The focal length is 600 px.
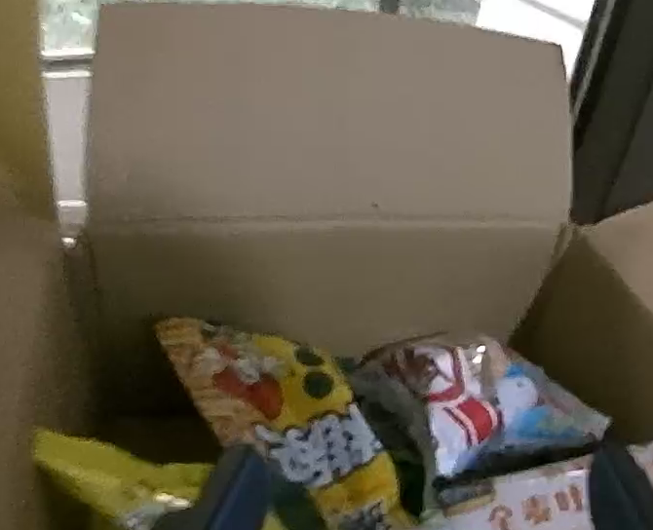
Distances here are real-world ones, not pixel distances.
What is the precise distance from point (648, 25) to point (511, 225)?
15.1 centimetres

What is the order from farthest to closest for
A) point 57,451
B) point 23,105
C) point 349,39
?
point 349,39, point 23,105, point 57,451

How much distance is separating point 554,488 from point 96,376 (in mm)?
222

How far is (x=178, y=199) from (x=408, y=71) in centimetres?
13.1

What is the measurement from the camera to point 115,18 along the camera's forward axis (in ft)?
0.854

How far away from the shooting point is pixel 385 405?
0.279 m

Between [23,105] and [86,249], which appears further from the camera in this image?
[86,249]

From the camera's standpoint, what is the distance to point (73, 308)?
250mm

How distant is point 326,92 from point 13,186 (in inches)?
6.03

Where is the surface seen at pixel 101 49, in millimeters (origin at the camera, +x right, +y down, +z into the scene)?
(-110, -102, 259)

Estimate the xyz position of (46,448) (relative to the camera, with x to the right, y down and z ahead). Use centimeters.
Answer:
(-9.1, 5.6, 17.0)

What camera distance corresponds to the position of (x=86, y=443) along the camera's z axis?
0.182 meters

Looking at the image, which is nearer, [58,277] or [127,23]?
[58,277]

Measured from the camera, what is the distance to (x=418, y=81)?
11.65 inches

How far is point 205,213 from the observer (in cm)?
27.5

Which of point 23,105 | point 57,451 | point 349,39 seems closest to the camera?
point 57,451

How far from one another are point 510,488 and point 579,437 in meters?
0.050

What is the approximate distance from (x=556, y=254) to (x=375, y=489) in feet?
0.573

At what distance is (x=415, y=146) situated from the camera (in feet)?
0.976

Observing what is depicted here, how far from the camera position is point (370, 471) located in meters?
0.243

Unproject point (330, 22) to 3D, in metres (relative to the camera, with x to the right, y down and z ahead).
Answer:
(-0.001, -0.122, 0.285)

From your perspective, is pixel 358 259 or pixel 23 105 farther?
pixel 358 259

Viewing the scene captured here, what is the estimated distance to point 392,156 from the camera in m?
0.295
